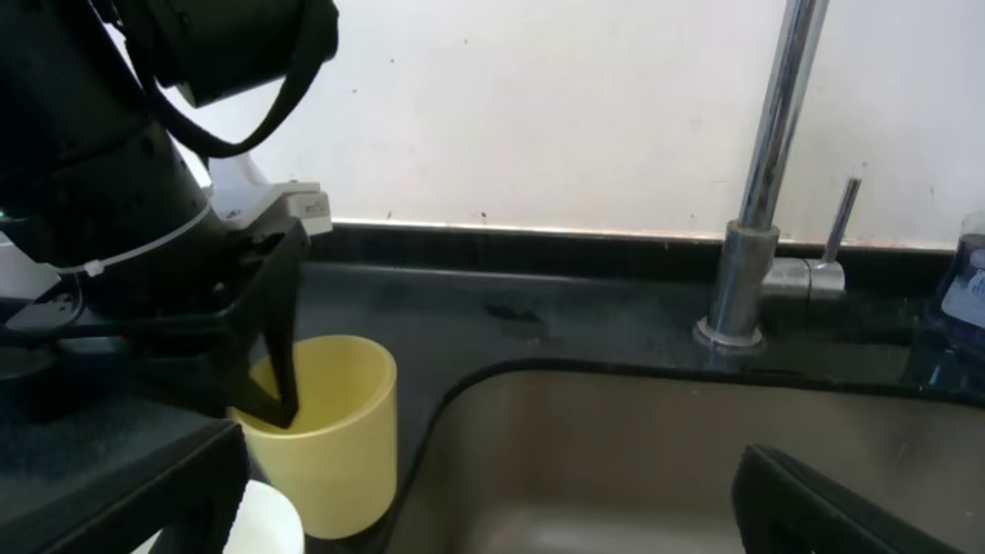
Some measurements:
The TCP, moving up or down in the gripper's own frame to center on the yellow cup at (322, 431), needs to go 0.082 m down.
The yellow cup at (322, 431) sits 0.141 m from the gripper's fingertips.
